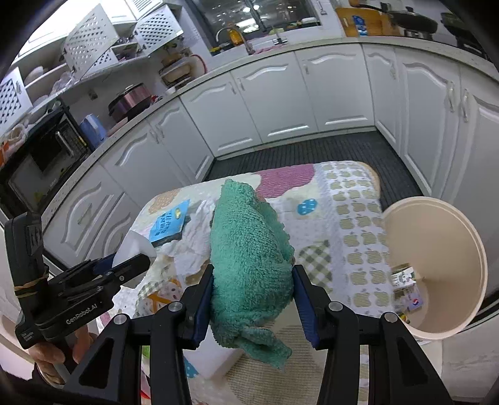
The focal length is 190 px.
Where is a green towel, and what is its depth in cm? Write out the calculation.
Position in the image: (252, 250)
Opposite edges: (213, 273), (291, 274)
Span in pixels = √((291 - 213)² + (274 - 273)²) = 78 px
Actual span ≈ 4.5 cm
Distance = focal length · actual span / span in pixels = 190 · 4.5 / 78 = 11.0 cm
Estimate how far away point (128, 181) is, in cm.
81.7
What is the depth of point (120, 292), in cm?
32.5
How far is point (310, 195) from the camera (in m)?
0.29
